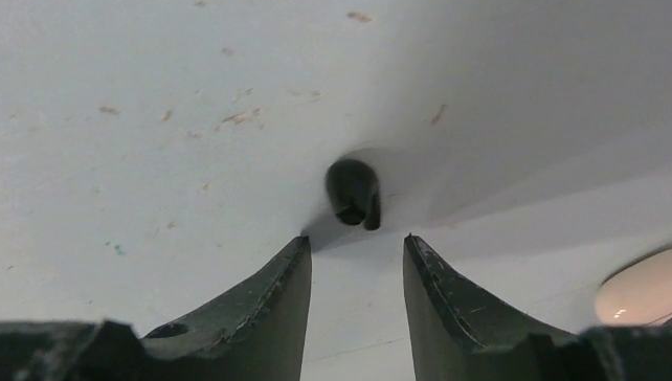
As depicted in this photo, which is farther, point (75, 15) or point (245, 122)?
point (245, 122)

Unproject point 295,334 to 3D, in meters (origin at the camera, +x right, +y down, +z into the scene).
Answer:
(-0.010, 0.035, 0.111)

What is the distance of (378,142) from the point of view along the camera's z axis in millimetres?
128

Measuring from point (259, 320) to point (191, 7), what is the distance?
6.6 cm

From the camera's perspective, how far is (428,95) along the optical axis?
121 mm

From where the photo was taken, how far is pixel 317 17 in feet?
0.335

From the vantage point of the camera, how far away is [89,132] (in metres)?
0.111

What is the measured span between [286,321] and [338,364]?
12.6 cm

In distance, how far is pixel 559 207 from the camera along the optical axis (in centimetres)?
16.3

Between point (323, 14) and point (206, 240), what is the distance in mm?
78

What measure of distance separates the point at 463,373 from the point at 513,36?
87 mm

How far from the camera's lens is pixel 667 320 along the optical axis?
0.623 ft

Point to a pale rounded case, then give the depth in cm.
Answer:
[657,287], 18.6 cm

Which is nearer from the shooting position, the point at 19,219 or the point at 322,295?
the point at 19,219

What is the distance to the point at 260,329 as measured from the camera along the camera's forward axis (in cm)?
7.4

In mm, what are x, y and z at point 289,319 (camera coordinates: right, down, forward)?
(-10, 29, 101)

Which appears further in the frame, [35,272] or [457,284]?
[35,272]

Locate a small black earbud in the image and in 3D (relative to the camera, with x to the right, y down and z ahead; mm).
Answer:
(354, 192), at (5, 0, 128)

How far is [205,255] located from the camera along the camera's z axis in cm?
14.6
